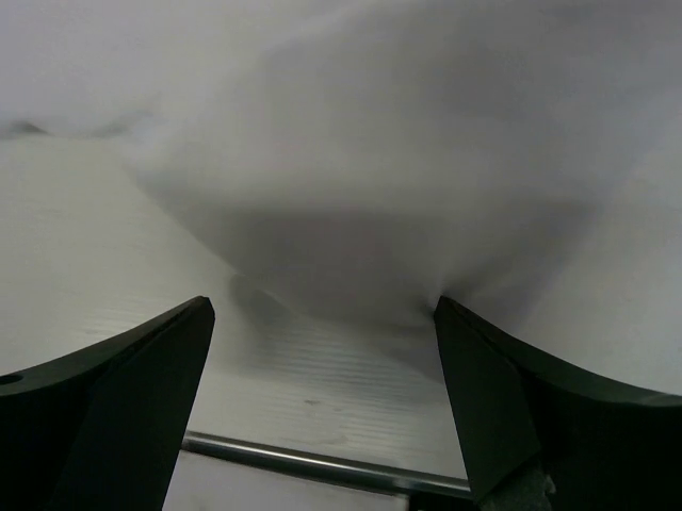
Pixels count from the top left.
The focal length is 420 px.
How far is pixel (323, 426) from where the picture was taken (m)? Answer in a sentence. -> The distance from the camera to pixel (323, 426) is 0.195 m.
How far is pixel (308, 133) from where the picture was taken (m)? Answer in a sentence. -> The distance from the camera to pixel (308, 133) is 0.117 m.
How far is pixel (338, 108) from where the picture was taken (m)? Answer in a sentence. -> The distance from the camera to pixel (338, 108) is 0.112 m.
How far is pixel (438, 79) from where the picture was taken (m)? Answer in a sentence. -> The distance from the camera to pixel (438, 79) is 0.104 m.
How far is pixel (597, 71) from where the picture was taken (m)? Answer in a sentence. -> The distance from the camera to pixel (597, 71) is 0.097 m.
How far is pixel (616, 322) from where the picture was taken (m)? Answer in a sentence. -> The distance from the camera to pixel (616, 322) is 0.135 m.
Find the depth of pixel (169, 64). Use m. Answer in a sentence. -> The estimated depth of pixel (169, 64) from the camera is 0.113 m.
